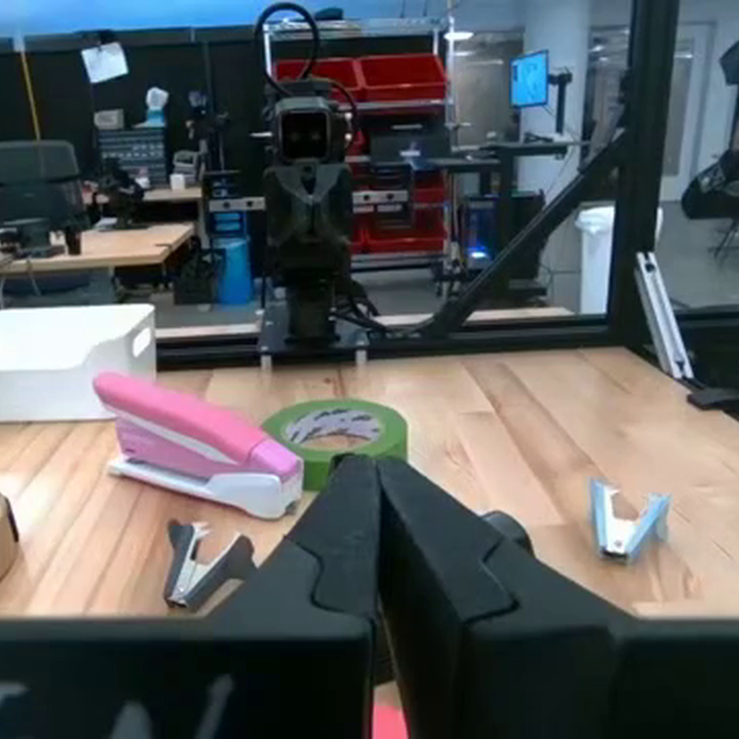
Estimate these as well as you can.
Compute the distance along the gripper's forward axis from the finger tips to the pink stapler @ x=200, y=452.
Estimated 32.9 centimeters.
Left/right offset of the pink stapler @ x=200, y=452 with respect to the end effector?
9.5 centimeters left to line up with the pink stapler @ x=200, y=452.
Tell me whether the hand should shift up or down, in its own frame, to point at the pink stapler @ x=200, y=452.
In the tool frame, the vertical direction toward the pink stapler @ x=200, y=452 is down.
